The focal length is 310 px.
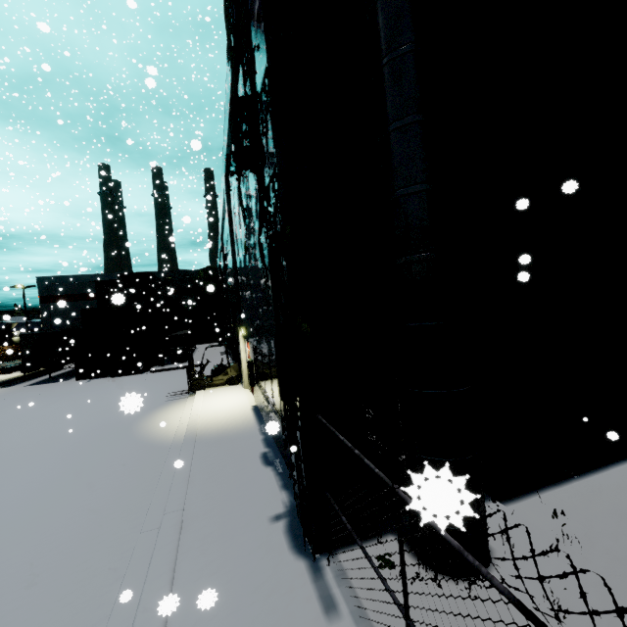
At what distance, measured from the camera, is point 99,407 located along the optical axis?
1513 cm

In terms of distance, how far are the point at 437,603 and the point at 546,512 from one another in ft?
9.07

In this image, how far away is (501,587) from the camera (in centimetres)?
155

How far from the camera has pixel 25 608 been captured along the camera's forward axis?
426cm

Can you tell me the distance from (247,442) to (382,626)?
19.1ft

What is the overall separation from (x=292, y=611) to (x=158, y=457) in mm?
6651

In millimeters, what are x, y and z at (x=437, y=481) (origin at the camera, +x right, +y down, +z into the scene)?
(236, 320, 597)

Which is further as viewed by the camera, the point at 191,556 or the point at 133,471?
the point at 133,471

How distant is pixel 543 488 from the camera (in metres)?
5.63

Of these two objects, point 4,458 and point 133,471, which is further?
point 4,458

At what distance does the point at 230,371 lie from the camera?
15844 millimetres

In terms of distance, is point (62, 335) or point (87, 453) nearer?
point (87, 453)

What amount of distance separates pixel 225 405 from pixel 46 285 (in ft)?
137

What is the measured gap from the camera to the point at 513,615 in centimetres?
331

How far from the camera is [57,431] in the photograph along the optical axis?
11.9 meters

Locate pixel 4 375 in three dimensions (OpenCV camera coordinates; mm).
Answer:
(-29193, 5876, 29609)

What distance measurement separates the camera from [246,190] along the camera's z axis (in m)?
9.23

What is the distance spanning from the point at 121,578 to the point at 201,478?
2.25 meters

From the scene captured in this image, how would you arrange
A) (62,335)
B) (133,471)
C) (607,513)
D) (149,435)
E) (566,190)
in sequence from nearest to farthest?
(566,190) → (607,513) → (133,471) → (149,435) → (62,335)

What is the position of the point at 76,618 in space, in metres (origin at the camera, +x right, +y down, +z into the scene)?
(-3.05, 3.93, 4.04)

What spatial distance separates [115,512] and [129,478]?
1467 millimetres

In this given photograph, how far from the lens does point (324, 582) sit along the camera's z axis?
12.9 feet

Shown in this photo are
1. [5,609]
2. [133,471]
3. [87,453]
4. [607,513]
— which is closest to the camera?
[5,609]
